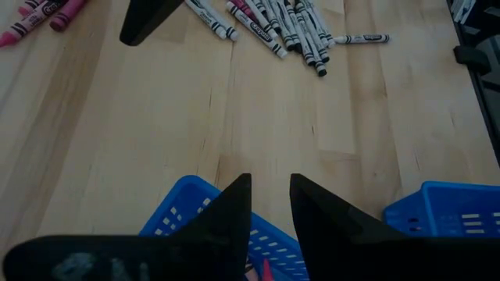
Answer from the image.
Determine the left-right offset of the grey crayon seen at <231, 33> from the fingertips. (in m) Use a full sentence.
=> The left/right displacement of the grey crayon seen at <231, 33> relative to the tool tip is 0.031 m left.
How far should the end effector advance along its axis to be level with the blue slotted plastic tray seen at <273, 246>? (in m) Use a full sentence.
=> The forward distance from the fingertips along the gripper's pointing direction to the blue slotted plastic tray seen at <273, 246> is 0.031 m.
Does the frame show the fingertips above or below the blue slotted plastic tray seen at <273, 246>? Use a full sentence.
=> In the frame, the fingertips are above the blue slotted plastic tray seen at <273, 246>.
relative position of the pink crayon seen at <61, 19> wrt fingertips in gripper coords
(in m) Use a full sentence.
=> The fingertips will meet the pink crayon seen at <61, 19> after a gripper-frame move of 0.171 m left, 0.081 m up and 0.136 m forward.
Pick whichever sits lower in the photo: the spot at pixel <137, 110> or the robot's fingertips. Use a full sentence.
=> In the photo, the robot's fingertips appear lower than the spot at pixel <137, 110>.
